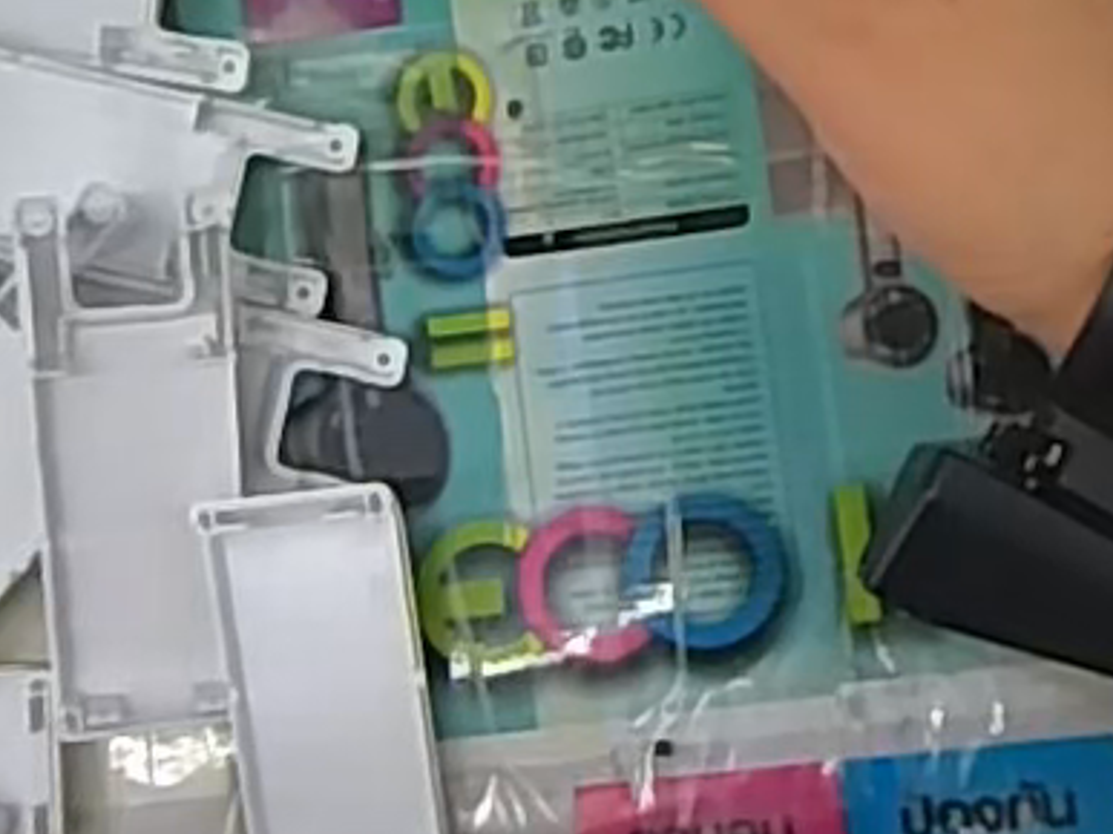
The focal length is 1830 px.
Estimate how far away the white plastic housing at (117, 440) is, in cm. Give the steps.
Edges: (58, 210), (96, 735)
Physical size ≈ 9.9 cm
Size in pixels = sqrt((96 - 58)^2 + (735 - 210)^2) = 526 px
Distance from the camera = focal length * physical size / size in pixels = 1830 * 9.9 / 526 = 34.4 cm
